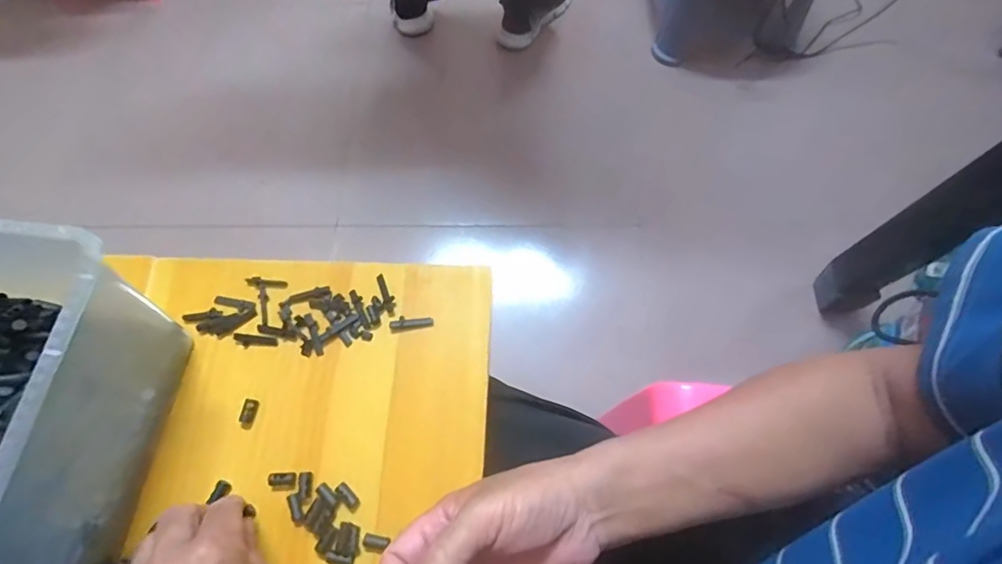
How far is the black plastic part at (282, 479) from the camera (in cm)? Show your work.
Endpoints: (267, 481), (296, 480)
True size ≈ 2.2 cm
Apparent size = √((296 − 267)² + (481 − 480)²) = 29 px
Focal length ≈ 510 px
Depth = focal length × true size ÷ apparent size = 510 × 2.2 ÷ 29 = 38.7 cm
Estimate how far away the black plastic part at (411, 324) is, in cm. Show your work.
Endpoints: (389, 325), (434, 320)
True size ≈ 3.7 cm
Apparent size = √((434 − 389)² + (325 − 320)²) = 45 px
Depth = focal length × true size ÷ apparent size = 510 × 3.7 ÷ 45 = 41.9 cm
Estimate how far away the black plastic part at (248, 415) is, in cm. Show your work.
Endpoints: (253, 399), (243, 428)
True size ≈ 2.5 cm
Apparent size = √((253 − 243)² + (428 − 399)²) = 31 px
Depth = focal length × true size ÷ apparent size = 510 × 2.5 ÷ 31 = 41.1 cm
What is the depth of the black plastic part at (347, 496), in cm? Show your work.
Endpoints: (337, 485), (357, 508)
True size ≈ 2.2 cm
Apparent size = √((357 − 337)² + (508 − 485)²) = 30 px
Depth = focal length × true size ÷ apparent size = 510 × 2.2 ÷ 30 = 37.4 cm
